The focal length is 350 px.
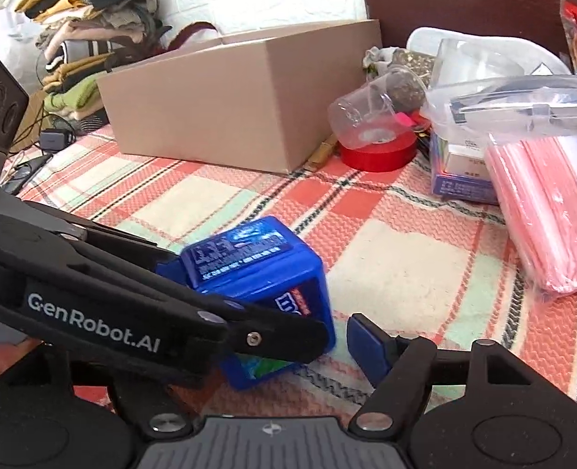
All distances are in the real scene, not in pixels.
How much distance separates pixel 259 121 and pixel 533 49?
0.312m

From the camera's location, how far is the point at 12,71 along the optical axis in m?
0.780

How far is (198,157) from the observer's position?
370mm

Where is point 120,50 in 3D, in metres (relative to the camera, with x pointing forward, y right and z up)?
(0.562, -0.323, 0.361)

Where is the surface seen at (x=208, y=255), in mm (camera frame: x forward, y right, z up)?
(150, -34, -9)

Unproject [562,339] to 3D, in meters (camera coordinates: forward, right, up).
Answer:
(0.134, 0.141, -0.053)

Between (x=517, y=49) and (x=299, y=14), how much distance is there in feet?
1.120

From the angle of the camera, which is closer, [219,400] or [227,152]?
[219,400]

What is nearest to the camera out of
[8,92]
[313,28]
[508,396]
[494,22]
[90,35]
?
[508,396]

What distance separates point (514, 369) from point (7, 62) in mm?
1304

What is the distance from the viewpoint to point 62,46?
1.866 ft

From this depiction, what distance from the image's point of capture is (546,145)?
0.169 meters

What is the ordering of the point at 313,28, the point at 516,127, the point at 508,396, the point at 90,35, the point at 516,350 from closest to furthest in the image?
1. the point at 508,396
2. the point at 516,350
3. the point at 516,127
4. the point at 313,28
5. the point at 90,35

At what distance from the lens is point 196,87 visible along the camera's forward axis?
0.306m

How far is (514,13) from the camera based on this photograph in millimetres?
285

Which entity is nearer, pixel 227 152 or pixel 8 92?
pixel 8 92

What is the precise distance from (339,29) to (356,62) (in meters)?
0.054

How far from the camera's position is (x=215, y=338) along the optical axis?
0.287 feet

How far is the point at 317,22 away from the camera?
473mm

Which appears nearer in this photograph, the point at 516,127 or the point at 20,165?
the point at 516,127

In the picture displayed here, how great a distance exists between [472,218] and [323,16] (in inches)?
16.16

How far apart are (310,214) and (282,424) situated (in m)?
0.213

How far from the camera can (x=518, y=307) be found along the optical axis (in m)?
0.157
